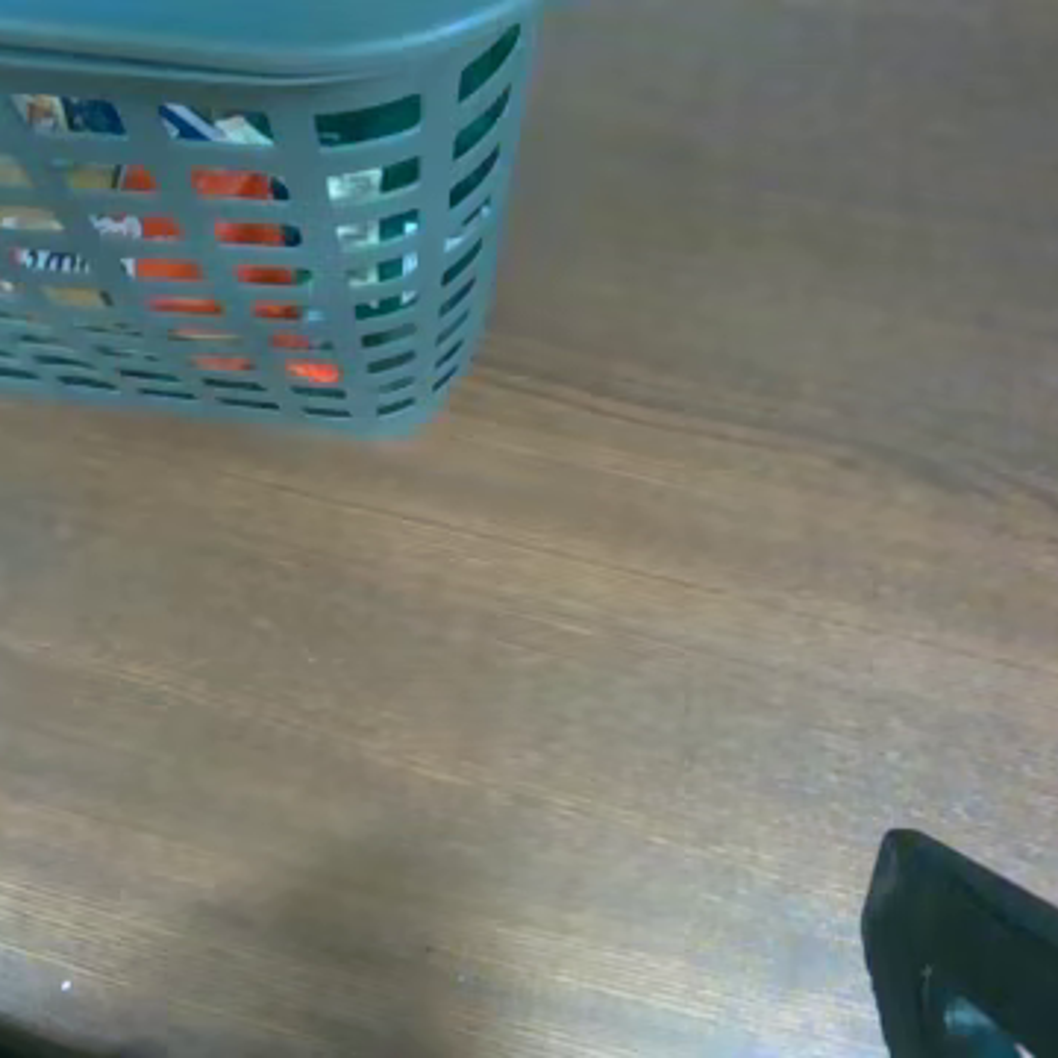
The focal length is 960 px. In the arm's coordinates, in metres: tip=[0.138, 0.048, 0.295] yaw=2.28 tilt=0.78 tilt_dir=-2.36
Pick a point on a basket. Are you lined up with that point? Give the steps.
Basket: at (51, 177)
Where the gripper would land if it went straight down: (449, 871)
Offset right in the image ≈ -0.099 m
Offset up in the image ≈ 0.172 m
Image right, in the arm's axes = (cos(yaw), sin(yaw)) = (cos(2.28), sin(2.28)) = (-0.651, 0.759)
Image up, in the arm's axes = (-sin(yaw), cos(yaw)) = (-0.759, -0.651)
Move = offset right × image right + offset up × image up = -0.099 × (-0.651, 0.759) + 0.172 × (-0.759, -0.651) = (-0.066, -0.187) m
Target = tip + move = (0.138, 0.048) + (-0.066, -0.187) = (0.072, -0.139) m
Distance to move = √((-0.066)² + (-0.187)²) = 0.198 m
Lined up (within 0.02 m)? 0.198 ≥ 0.02, so no
